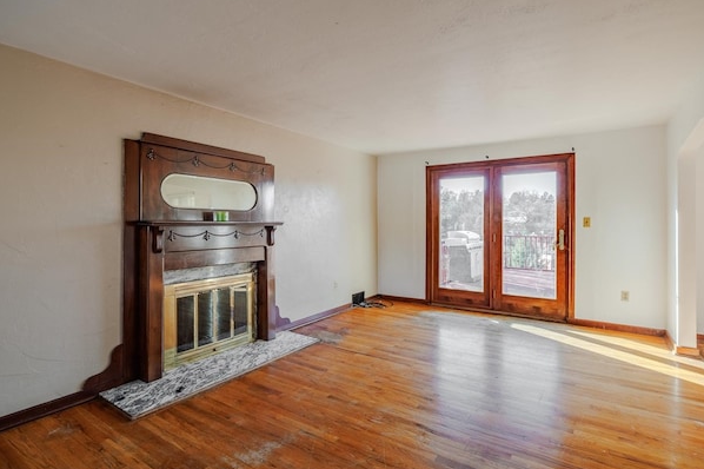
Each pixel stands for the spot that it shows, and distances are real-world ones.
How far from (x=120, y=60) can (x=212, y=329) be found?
2.38 m

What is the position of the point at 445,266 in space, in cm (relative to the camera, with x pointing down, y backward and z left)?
(51, -561, -148)

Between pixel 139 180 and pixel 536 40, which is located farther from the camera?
pixel 139 180

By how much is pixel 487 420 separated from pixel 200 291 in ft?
8.64

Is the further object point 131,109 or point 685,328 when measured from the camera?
point 685,328

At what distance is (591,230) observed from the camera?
14.6 feet

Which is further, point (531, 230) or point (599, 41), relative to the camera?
point (531, 230)

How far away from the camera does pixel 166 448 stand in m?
2.11

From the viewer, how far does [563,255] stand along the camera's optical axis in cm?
466

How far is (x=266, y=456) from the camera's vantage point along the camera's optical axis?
2.04 m

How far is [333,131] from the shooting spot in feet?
14.6

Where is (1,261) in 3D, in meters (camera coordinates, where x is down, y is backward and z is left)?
(0.17, -2.30, 2.22)

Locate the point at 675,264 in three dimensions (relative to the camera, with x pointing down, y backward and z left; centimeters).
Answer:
(30, -359, -329)

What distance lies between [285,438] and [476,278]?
3.93 m

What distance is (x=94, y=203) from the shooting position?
271cm

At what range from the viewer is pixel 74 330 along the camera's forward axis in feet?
8.59

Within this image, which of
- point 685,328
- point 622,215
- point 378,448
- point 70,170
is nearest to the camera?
point 378,448

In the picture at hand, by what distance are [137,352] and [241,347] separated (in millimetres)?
1025

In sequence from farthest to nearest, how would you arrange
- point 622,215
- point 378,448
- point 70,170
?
point 622,215 > point 70,170 > point 378,448

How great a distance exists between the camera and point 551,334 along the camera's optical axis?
4.19m

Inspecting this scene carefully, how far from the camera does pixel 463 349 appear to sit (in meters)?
3.70

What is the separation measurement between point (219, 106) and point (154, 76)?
0.77m

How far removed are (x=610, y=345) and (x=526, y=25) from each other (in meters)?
3.43
